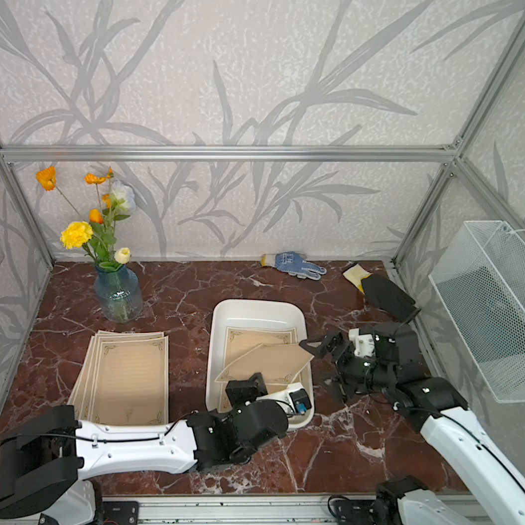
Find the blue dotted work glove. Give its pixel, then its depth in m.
(287, 262), 1.203 m
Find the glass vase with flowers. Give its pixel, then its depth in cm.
(119, 295), 99.7 cm
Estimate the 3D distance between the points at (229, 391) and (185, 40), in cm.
73.6
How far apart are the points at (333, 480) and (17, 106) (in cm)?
113.8
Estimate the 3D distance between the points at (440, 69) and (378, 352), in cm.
68.4
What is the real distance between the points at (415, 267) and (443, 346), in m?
0.270
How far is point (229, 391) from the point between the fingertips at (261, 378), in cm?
11.3
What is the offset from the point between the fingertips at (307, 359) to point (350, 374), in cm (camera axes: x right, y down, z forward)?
5.2, 0.9, -10.3
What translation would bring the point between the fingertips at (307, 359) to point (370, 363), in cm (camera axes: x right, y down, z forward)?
8.1, -1.6, -11.9
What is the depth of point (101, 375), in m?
0.966
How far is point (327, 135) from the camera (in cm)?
95.0
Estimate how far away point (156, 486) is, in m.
0.798
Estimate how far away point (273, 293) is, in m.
1.150
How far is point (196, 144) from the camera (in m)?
0.965
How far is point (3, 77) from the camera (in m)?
0.834
